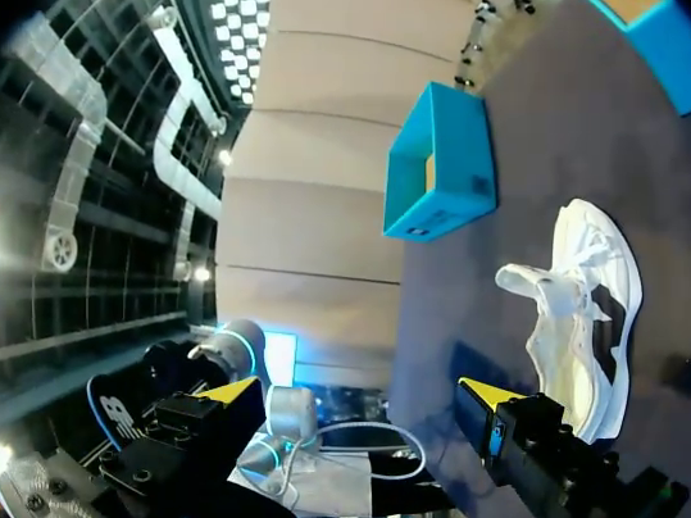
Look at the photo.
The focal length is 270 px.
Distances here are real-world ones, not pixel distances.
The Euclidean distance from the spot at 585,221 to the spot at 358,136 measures 2.17m.
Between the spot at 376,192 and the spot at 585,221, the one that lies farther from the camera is the spot at 376,192.
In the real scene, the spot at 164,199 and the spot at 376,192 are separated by 5.11m, point to point.
